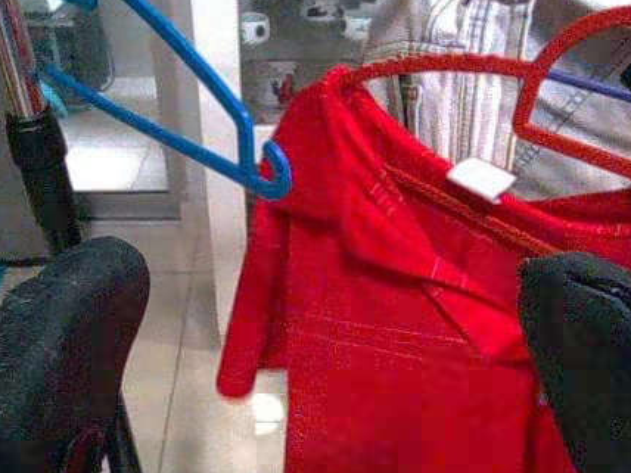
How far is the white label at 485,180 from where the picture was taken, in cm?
~29.2cm
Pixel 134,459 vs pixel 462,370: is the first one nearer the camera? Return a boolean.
False
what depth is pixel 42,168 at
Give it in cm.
~37.3cm
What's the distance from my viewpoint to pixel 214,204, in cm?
~93.2cm
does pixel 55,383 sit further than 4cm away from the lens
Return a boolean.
True
